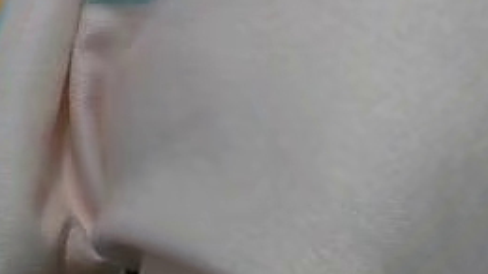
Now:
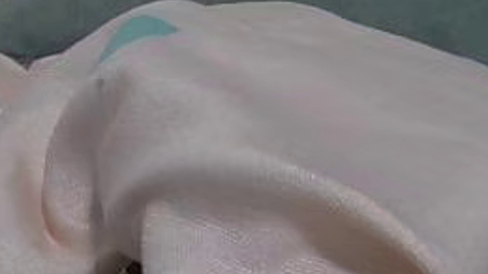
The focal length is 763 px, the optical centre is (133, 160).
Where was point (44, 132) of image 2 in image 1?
moved
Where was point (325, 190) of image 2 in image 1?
moved
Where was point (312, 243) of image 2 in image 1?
moved
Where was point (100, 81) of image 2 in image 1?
moved
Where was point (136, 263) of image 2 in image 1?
moved
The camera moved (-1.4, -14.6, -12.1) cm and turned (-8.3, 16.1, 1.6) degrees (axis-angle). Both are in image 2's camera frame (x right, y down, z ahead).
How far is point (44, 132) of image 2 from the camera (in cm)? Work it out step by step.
Same point in image 1: it moved, so can't triangulate
Estimated depth ≈ 11.8 cm
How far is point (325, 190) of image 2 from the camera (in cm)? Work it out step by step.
Same point in image 1: it moved, so can't triangulate
Estimated depth ≈ 7.6 cm
